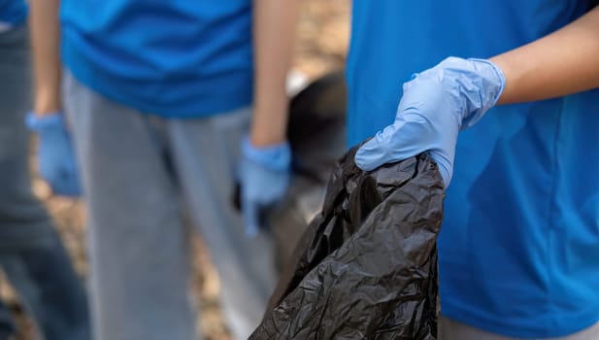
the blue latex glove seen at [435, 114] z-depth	1164 millimetres.
